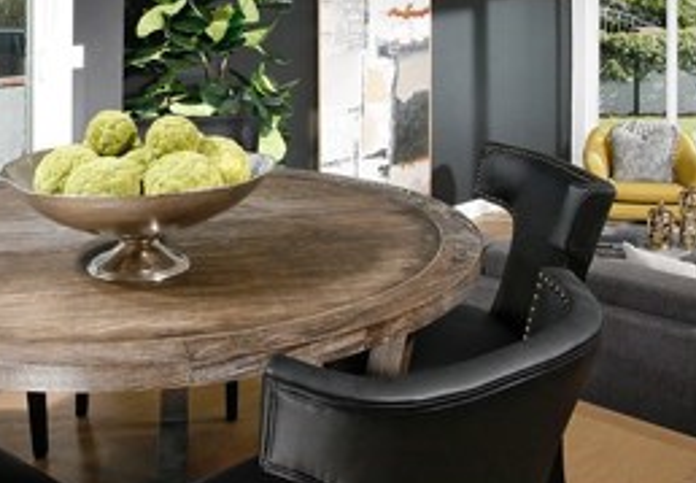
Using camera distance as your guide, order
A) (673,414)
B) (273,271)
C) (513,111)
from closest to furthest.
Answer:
1. (273,271)
2. (673,414)
3. (513,111)

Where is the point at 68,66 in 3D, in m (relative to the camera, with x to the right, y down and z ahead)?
(-1.27, -0.79, 4.35)

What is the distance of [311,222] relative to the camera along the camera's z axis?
2.13 m

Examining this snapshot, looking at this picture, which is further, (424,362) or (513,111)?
(513,111)

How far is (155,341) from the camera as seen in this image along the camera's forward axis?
55.7 inches

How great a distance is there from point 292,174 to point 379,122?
13.4ft

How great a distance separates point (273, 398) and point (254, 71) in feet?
14.9

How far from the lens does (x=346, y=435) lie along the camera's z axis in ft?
3.59

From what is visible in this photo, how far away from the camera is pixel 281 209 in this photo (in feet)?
7.41

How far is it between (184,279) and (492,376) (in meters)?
0.74

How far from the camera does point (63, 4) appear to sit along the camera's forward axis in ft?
14.1

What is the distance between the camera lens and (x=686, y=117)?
347 inches

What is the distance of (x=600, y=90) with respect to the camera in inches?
349

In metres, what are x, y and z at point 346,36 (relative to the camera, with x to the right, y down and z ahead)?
(-0.02, -1.33, 6.40)

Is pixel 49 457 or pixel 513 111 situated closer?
pixel 49 457

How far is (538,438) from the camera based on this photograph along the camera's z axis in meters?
1.26

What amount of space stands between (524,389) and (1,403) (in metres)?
2.38

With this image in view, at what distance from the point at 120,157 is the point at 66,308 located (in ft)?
0.97

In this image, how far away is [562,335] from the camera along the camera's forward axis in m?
1.24

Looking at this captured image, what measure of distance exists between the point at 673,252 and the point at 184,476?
351 centimetres

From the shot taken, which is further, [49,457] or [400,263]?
[49,457]

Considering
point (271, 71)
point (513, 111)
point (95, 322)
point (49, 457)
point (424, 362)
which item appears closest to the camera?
point (95, 322)

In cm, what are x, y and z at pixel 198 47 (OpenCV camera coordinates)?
(-75, -96, 481)
